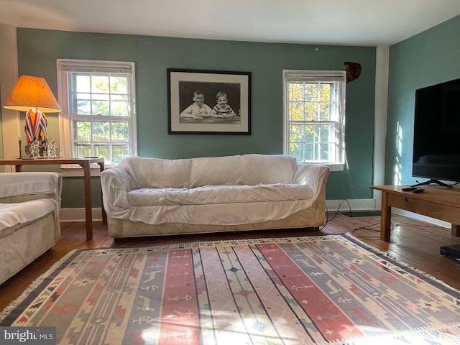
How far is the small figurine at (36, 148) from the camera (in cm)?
274.6
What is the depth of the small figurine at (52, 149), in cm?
297.5
